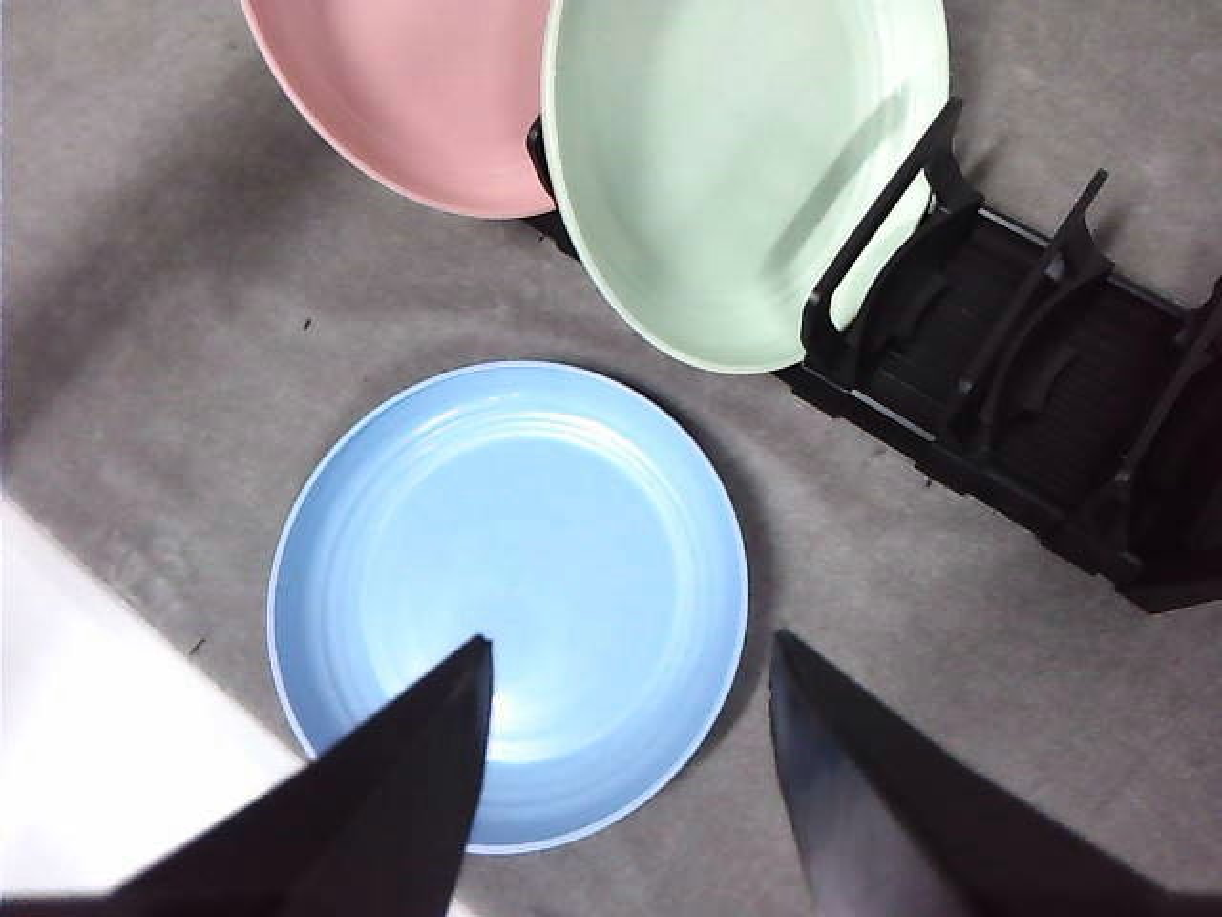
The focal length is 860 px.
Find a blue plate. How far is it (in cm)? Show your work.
Location: (506, 595)
Endpoints: (311, 474), (717, 721)
Size in the image = √((717 - 311)² + (721 - 474)²) = 475 px
Actual size ≈ 19.8 cm
Depth = focal length × actual size / size in the image = 860 × 19.8 / 475 = 35.8 cm
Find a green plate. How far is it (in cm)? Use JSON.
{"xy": [745, 155], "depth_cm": 35.6}
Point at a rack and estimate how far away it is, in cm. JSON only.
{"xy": [1032, 383], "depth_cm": 36.2}
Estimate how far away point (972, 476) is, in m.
0.35
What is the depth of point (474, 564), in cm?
37.8
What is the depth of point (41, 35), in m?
0.49
